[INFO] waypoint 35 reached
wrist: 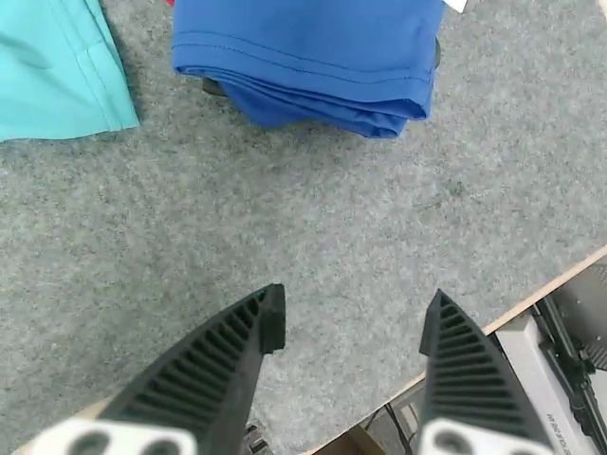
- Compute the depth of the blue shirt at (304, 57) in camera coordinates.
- 23.2 centimetres.
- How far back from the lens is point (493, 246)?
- 32.5 centimetres.
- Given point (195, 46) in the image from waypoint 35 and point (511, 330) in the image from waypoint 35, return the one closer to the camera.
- Point (195, 46) in the image from waypoint 35.
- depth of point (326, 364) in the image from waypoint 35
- 28.3 centimetres.
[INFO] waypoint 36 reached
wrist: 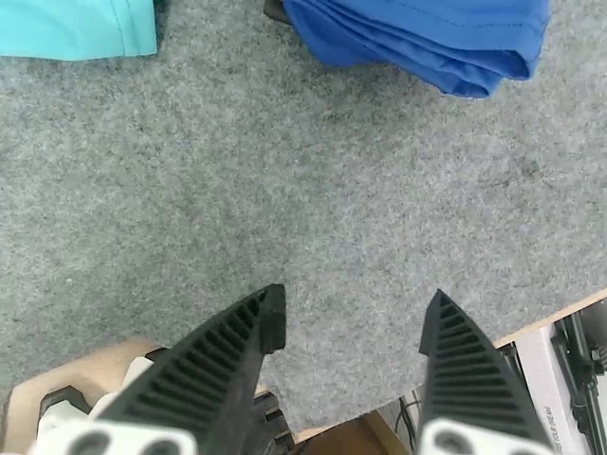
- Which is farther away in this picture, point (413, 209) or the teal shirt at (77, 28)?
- Point (413, 209).
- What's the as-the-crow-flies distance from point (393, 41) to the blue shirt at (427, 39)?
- 1.5 centimetres.
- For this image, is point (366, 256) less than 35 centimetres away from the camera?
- Yes.
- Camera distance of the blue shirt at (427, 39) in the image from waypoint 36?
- 19.4 centimetres.
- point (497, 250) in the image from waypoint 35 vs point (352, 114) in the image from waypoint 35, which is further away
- Point (497, 250) in the image from waypoint 35.
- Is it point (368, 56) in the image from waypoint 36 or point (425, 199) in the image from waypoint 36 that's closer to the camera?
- Point (368, 56) in the image from waypoint 36.
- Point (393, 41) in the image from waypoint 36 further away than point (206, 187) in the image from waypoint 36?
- No.
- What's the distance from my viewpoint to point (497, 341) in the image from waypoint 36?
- 28.7 centimetres.
